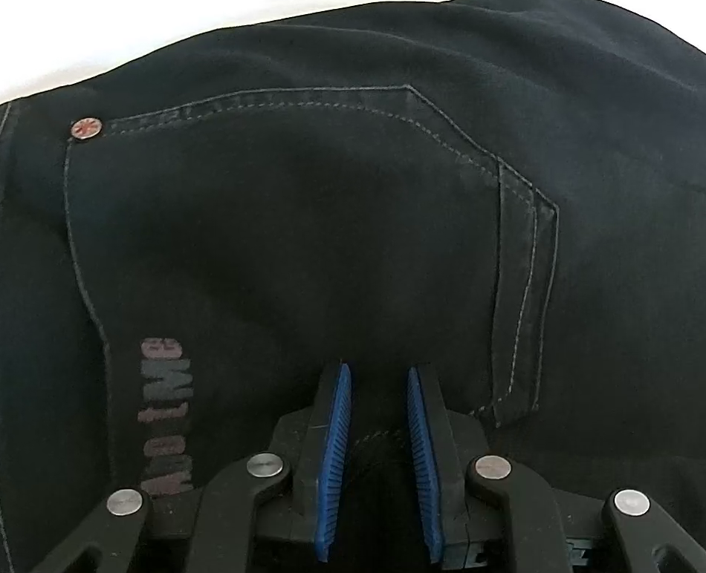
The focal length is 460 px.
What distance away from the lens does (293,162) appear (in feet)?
0.44

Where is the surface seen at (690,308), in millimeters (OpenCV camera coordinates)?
(131, 10, 144)

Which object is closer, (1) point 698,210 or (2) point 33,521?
(2) point 33,521

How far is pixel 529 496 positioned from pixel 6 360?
0.12 meters

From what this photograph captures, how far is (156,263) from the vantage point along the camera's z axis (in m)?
0.12

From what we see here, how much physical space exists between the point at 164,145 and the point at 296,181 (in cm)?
4.3

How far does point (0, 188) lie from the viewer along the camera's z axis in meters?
0.10

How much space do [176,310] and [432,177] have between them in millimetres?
88

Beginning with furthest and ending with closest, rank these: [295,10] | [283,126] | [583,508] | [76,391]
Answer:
[295,10] > [283,126] > [76,391] > [583,508]

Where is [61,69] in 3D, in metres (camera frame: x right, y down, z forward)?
(-0.159, -0.113, 0.190)

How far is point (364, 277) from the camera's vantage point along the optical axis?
0.13 metres

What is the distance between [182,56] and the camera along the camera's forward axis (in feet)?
0.48

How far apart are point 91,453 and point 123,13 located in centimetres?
24.1

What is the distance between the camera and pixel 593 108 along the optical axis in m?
0.17

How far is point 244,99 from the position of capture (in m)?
0.14

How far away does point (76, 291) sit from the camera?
0.360 ft

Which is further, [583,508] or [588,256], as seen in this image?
[588,256]

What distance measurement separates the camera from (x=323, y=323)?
4.91 inches

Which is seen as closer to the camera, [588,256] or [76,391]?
[76,391]

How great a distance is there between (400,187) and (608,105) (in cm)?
11.9

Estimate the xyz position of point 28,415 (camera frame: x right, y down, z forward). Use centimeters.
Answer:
(-8.3, 3.3, 9.2)

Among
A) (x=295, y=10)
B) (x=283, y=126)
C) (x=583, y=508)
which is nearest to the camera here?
(x=583, y=508)

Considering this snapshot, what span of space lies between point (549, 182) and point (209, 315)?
0.406 ft
